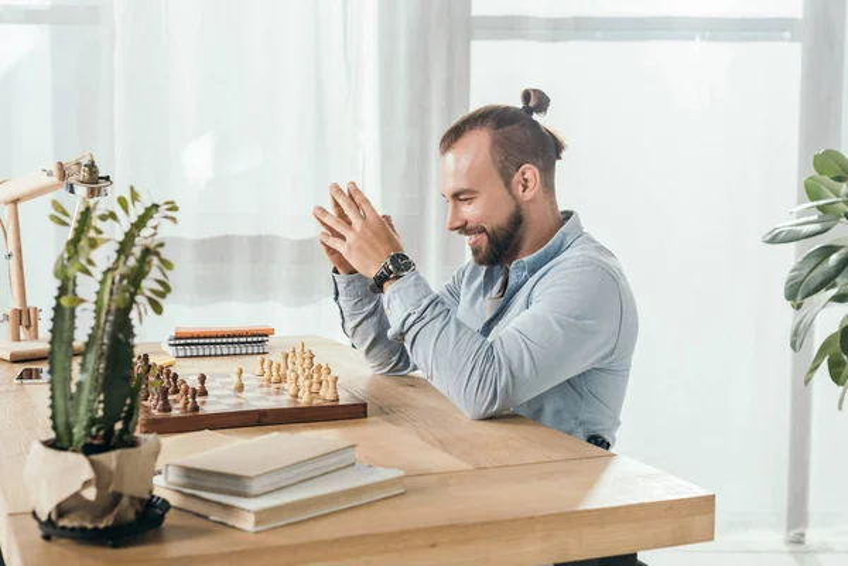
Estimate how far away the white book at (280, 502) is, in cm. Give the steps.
Edge pixels: (157, 493), (403, 480)
Physical size ≈ 27.2 cm
Apparent size = √((403 − 157)² + (493 − 480)²) = 246 px
Focal length ≈ 1040 px
Depth = focal length × physical size / apparent size = 1040 × 27.2 / 246 = 115.0 cm
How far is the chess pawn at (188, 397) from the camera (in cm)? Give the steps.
Edge pixels: (187, 383), (190, 412)
Physical size ≈ 4.5 cm
Apparent size = √((190 − 187)² + (412 − 383)²) = 29 px
Depth = focal length × physical size / apparent size = 1040 × 4.5 / 29 = 161.4 cm
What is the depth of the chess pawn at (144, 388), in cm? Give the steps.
Edge pixels: (144, 373), (144, 401)
Physical size ≈ 4.5 cm
Apparent size = 401 − 373 = 28 px
Depth = focal length × physical size / apparent size = 1040 × 4.5 / 28 = 167.1 cm
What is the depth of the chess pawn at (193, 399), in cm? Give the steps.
Edge pixels: (192, 387), (192, 412)
Physical size ≈ 3.9 cm
Apparent size = 412 − 387 = 25 px
Depth = focal length × physical size / apparent size = 1040 × 3.9 / 25 = 162.2 cm
